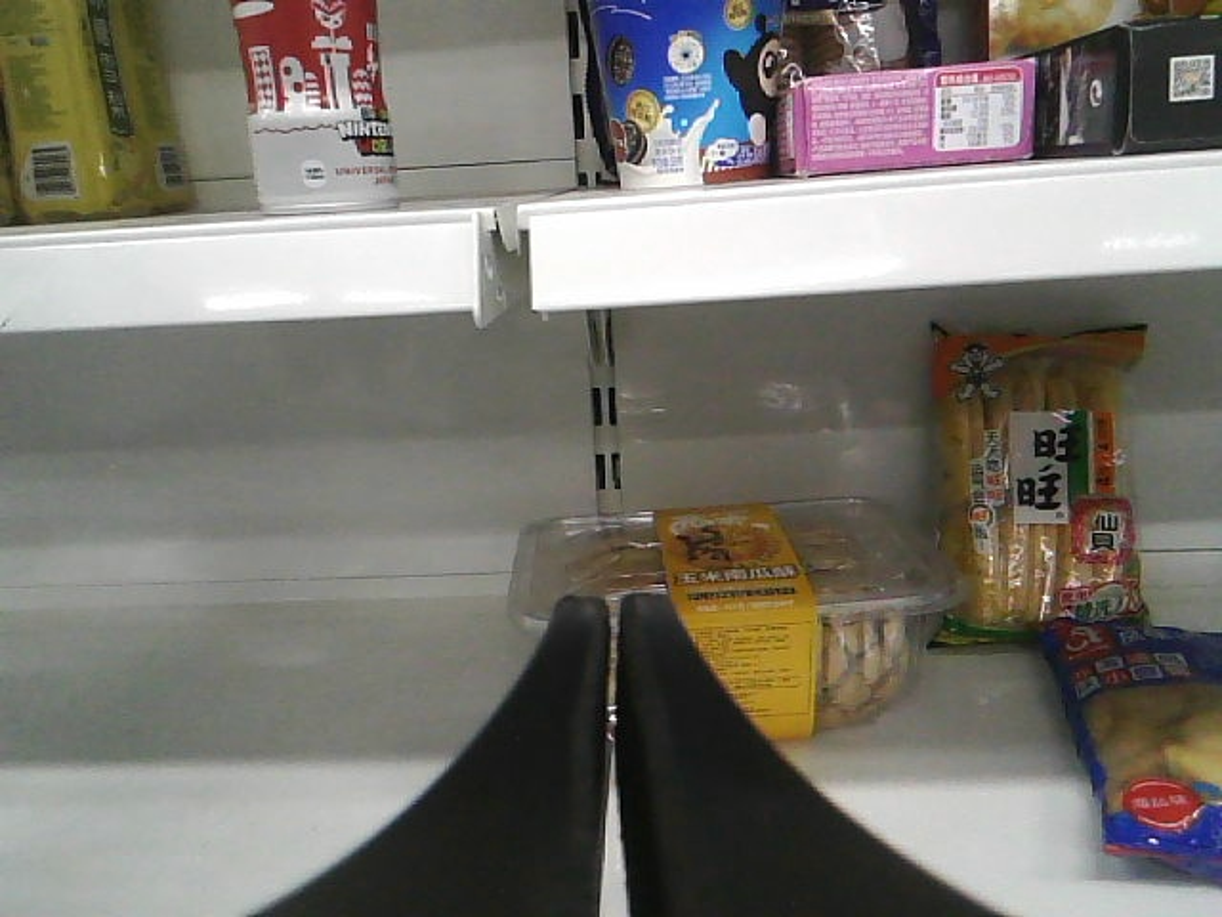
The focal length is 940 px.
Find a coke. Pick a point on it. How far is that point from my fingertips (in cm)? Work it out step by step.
Where the fingertips would meet: at (614, 662), depth ≈ 12.0 cm
Coke: at (316, 98), depth ≈ 33.4 cm
Forward = object depth - fingertip depth = 33.4 - 12.0 = 21.4 cm
Right of the fingertips ≈ -10.5 cm
Down from the fingertips ≈ -14.7 cm
Distance = sqrt(forward^2 + right^2 + down^2) = sqrt(21.4^2 + (-10.5)^2 + (-14.7)^2) = 28.0 cm
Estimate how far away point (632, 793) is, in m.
0.09
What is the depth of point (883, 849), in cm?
6.7
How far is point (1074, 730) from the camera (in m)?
0.49
